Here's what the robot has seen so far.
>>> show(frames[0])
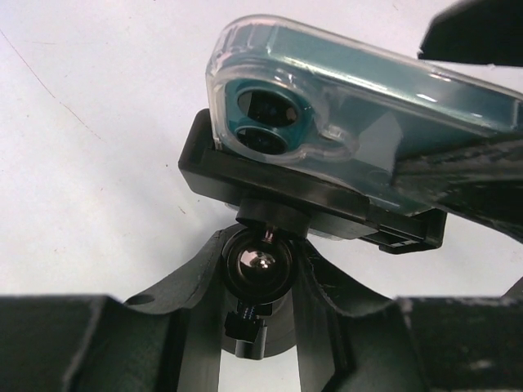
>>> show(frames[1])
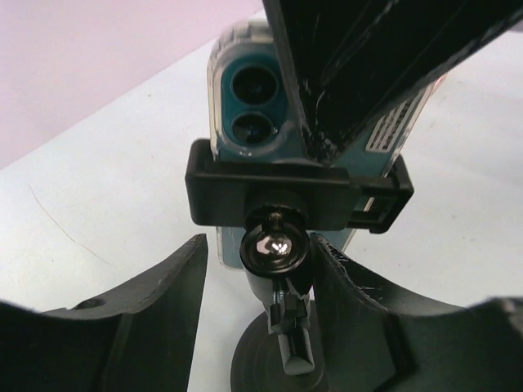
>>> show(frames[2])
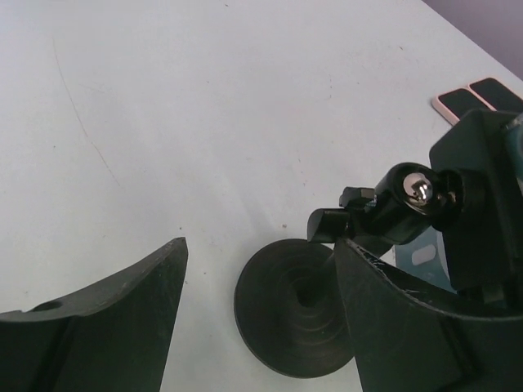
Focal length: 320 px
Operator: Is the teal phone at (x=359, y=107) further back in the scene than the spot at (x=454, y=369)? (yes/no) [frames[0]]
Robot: Yes.
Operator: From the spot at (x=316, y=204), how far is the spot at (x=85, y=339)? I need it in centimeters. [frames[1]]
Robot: ~10.6 cm
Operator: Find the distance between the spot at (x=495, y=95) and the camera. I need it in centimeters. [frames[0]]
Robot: The camera is 6.6 cm from the spot at (x=495, y=95).
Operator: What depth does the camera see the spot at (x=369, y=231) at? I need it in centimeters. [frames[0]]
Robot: The spot at (x=369, y=231) sits about 11.7 cm away.
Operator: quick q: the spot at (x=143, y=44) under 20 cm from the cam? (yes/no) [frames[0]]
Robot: No.
